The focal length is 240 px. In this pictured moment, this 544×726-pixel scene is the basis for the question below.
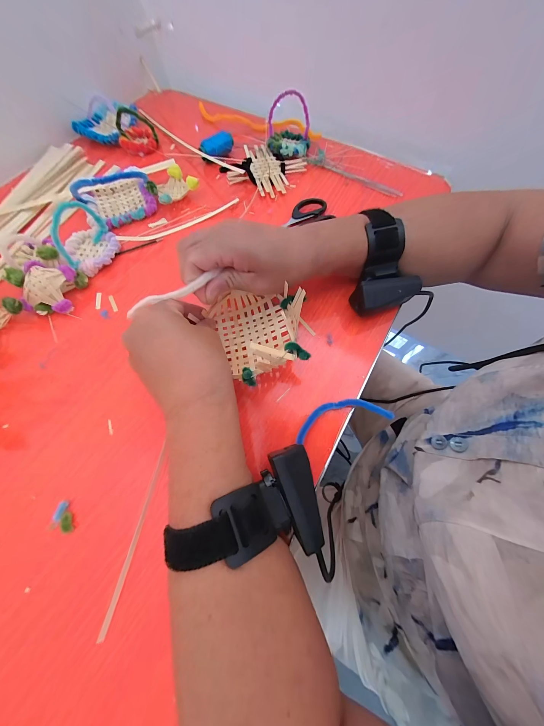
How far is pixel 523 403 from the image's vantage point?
0.566 ft

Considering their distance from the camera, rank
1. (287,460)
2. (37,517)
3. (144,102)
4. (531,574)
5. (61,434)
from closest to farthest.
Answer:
1. (531,574)
2. (287,460)
3. (37,517)
4. (61,434)
5. (144,102)

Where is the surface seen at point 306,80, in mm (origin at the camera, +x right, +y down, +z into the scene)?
(48, -395, 337)

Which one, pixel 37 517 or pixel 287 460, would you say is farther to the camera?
pixel 37 517

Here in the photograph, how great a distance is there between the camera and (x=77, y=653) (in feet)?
0.567

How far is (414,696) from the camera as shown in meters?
0.251

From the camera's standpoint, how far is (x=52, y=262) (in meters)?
0.287

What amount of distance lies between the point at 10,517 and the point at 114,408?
0.114m

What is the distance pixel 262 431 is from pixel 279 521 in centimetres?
7.8

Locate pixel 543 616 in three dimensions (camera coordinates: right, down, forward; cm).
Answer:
(11.3, 10.6, 10.1)

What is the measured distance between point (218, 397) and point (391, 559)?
0.231 meters

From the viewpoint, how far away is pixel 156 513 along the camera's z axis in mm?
205

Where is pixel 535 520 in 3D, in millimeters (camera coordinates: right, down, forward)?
(141, 84, 129)

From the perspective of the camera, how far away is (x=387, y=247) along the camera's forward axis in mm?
236

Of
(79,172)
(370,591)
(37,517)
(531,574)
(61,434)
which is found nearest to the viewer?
(531,574)

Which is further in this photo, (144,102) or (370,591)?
(144,102)

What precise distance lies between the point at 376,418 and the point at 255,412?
1.029ft

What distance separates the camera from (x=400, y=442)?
0.279 meters

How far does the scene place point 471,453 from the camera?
18.1cm

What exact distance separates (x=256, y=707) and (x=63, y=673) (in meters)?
0.159

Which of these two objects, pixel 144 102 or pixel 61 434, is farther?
pixel 144 102

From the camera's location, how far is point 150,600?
0.609ft

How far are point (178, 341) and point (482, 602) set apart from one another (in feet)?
0.729
